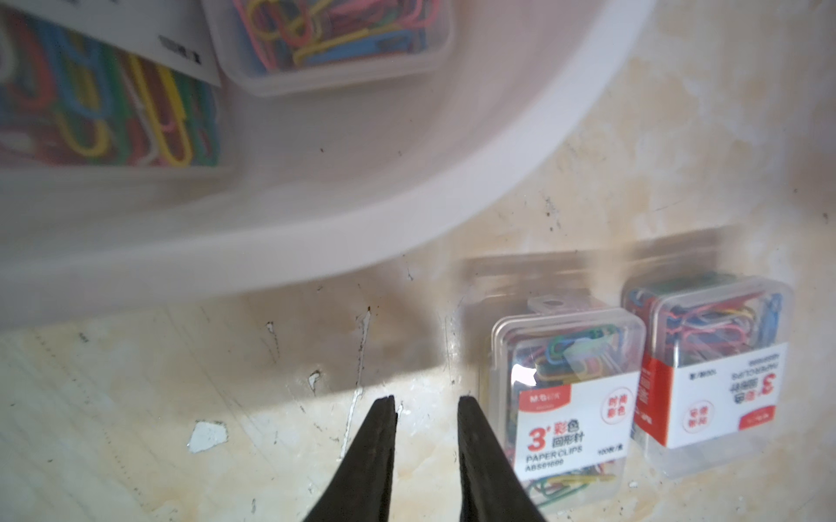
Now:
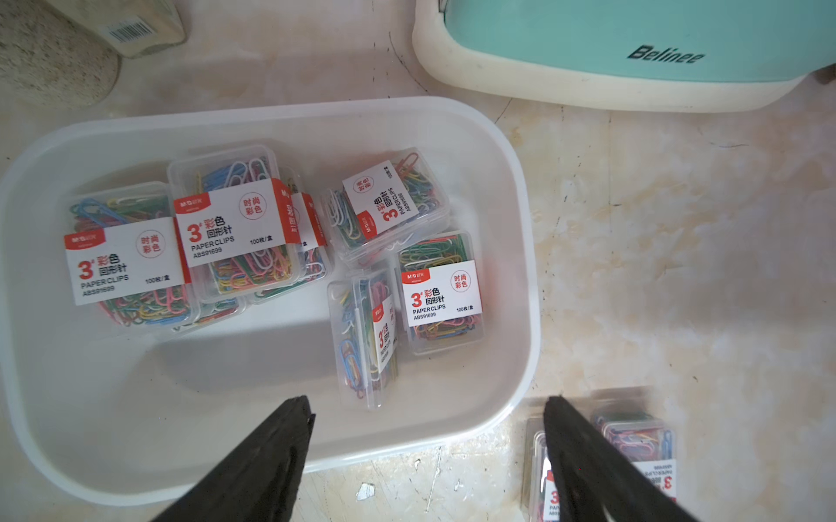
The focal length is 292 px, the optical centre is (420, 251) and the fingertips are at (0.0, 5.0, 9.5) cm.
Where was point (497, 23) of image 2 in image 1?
out of view
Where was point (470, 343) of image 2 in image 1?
[405, 74]
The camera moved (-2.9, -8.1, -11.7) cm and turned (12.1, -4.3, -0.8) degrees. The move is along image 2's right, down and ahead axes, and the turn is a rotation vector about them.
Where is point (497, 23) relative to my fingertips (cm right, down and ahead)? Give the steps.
Match in image 1: out of view, so can't triangulate
Depth by eye ≈ 15.1 cm
Right of the camera ≈ 4.0 cm
Down from the camera ≈ -11.1 cm
Offset = (right, down, depth) - fingertips = (4.0, -11.1, 15.1) - (0.0, 5.0, 9.5) = (4.0, -16.1, 5.6) cm
Between the fingers? no
